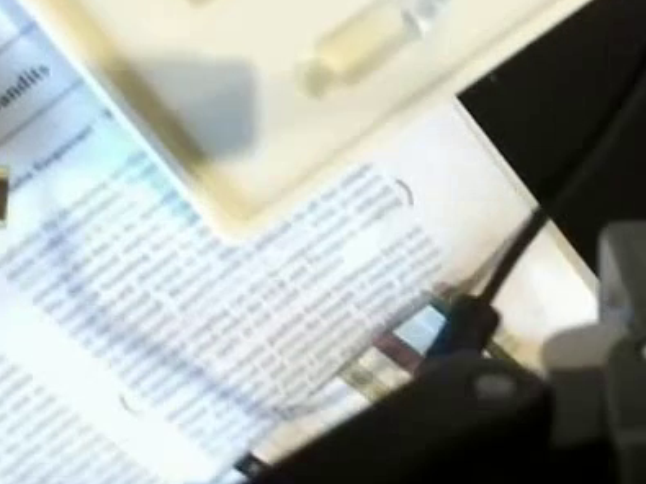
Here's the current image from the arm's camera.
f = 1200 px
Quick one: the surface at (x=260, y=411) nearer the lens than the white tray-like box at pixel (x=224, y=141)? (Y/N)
N.

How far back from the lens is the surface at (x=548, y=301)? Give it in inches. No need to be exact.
13 inches.

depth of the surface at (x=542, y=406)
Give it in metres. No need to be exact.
0.12 metres.

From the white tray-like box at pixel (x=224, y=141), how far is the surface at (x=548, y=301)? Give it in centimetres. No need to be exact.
11 centimetres.

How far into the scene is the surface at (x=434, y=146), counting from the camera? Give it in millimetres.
301 millimetres.

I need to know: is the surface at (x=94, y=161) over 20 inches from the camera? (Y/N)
N.

